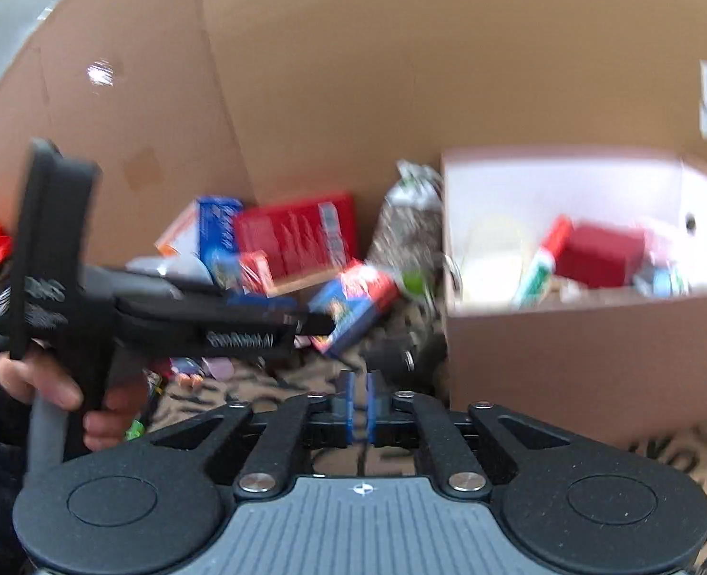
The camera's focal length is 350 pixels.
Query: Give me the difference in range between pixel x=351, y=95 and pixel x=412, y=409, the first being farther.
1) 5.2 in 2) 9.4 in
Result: 2
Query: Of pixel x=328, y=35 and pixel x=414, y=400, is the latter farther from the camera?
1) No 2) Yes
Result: 1
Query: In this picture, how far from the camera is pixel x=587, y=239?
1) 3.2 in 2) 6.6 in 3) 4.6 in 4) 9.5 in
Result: 4
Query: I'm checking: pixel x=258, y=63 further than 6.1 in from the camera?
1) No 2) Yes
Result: 2
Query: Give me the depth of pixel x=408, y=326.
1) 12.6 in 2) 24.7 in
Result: 1
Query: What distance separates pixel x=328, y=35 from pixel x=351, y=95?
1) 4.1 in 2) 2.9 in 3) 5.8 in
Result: 2
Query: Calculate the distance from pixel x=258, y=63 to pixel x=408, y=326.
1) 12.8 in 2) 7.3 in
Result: 1
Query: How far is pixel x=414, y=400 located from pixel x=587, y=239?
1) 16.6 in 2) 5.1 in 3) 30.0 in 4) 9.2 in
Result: 4
